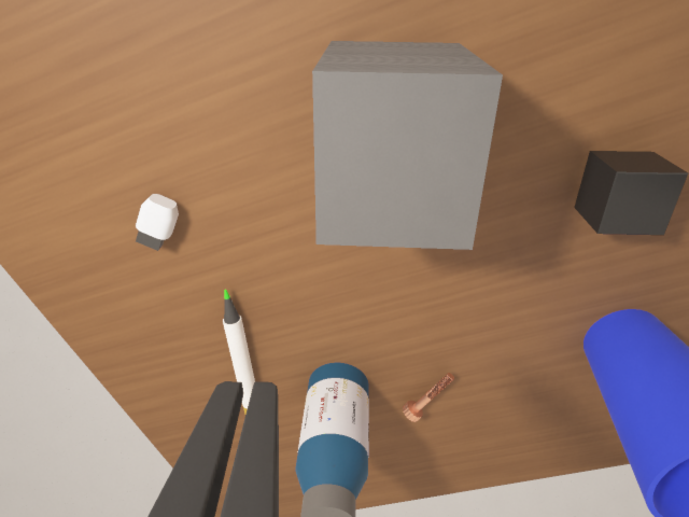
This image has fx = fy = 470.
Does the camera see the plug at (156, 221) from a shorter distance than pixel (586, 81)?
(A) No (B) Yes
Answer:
A
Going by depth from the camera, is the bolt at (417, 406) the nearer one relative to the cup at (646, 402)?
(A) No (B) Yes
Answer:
A
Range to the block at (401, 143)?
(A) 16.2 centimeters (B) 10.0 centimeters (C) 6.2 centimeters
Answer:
A
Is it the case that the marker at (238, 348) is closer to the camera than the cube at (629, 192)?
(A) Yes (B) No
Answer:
B
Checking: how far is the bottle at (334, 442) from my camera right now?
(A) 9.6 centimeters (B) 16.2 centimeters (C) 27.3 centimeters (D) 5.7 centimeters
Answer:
C
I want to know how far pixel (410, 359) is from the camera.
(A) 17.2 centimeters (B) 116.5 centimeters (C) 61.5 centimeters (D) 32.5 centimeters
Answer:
D
